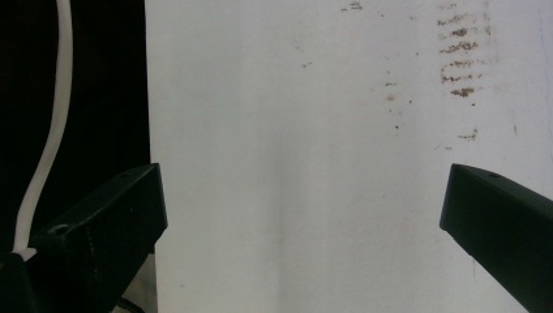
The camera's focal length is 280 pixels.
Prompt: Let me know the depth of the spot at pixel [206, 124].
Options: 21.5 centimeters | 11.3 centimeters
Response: 21.5 centimeters

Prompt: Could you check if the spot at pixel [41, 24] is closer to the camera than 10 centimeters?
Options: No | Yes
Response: No

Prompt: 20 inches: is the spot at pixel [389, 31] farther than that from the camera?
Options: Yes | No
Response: No

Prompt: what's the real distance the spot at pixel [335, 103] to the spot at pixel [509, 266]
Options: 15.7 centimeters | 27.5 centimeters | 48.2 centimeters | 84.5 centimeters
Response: 15.7 centimeters

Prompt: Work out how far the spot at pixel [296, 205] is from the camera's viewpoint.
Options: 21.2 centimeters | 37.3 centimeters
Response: 21.2 centimeters

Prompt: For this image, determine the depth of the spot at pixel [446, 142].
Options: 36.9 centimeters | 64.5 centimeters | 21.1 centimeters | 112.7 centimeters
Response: 21.1 centimeters

